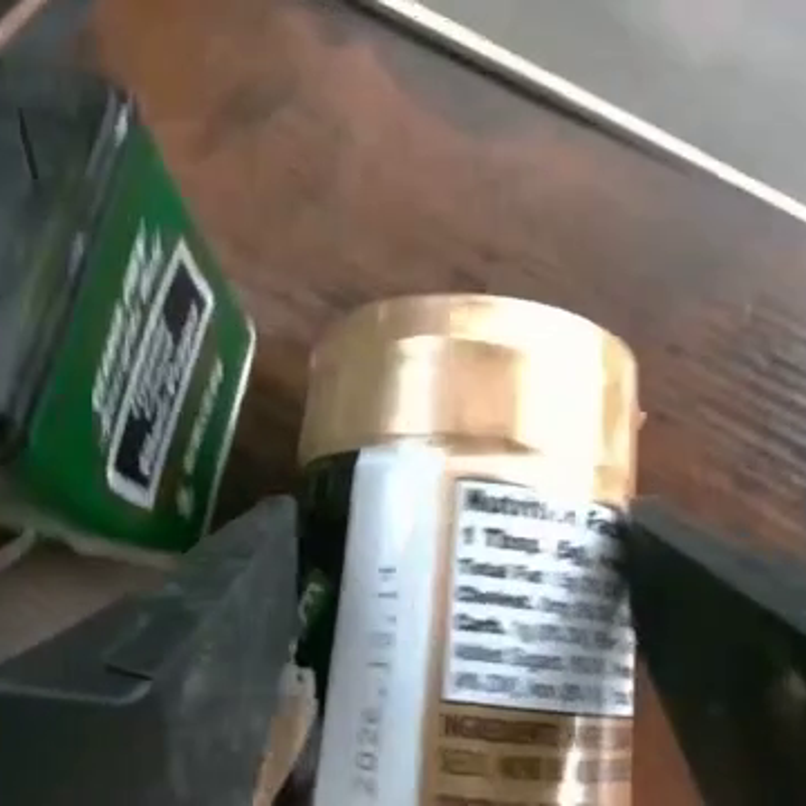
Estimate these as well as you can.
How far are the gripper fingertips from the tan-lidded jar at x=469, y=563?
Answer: 0.021 m.
